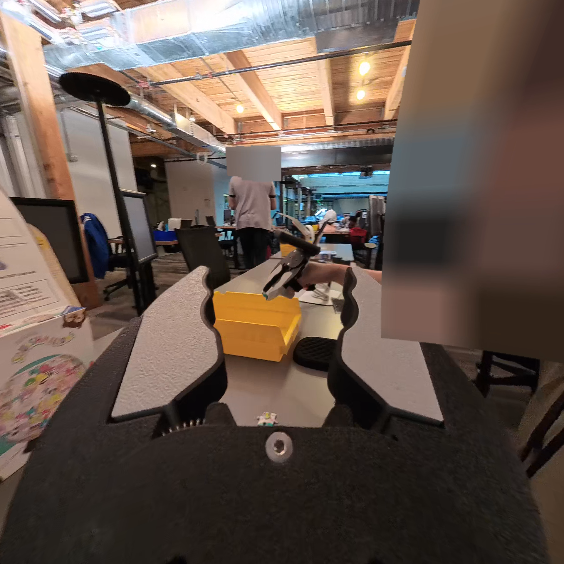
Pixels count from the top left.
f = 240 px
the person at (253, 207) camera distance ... 253 cm
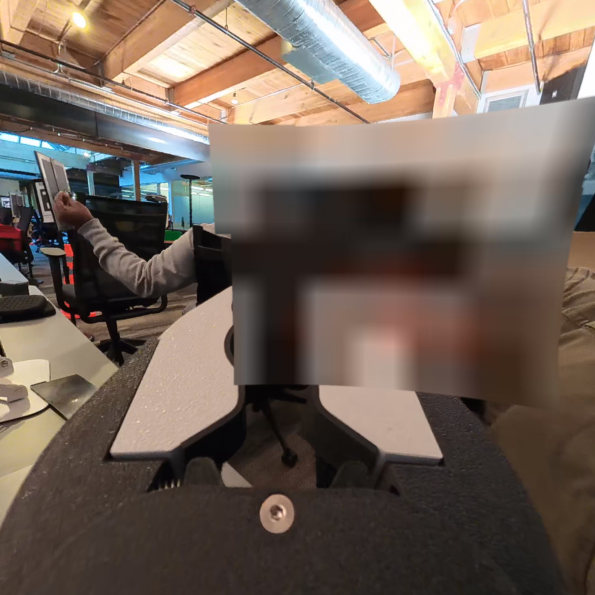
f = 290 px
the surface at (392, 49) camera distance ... 377 cm
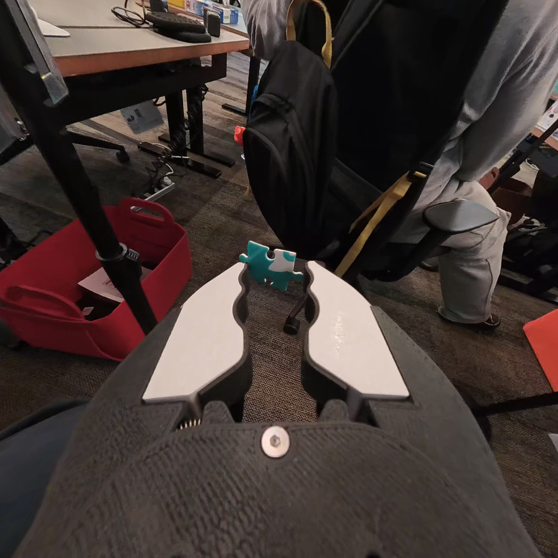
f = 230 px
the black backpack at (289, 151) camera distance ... 43 cm
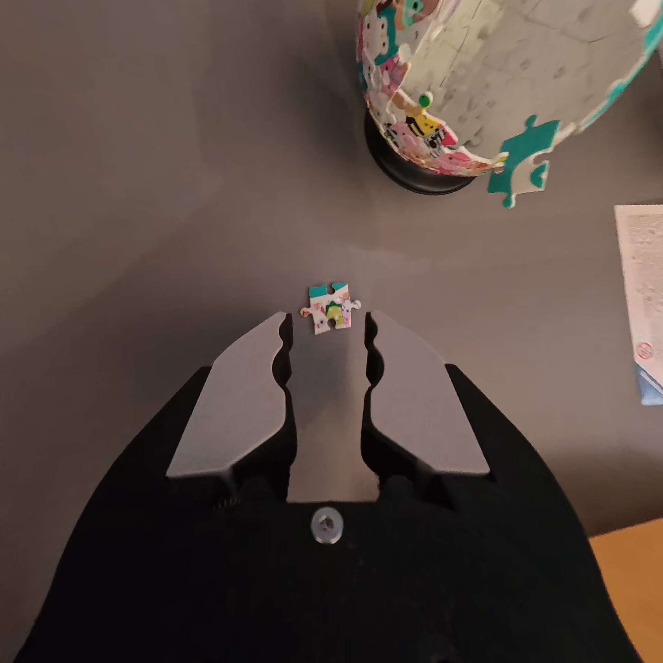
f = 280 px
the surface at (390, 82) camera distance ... 12 cm
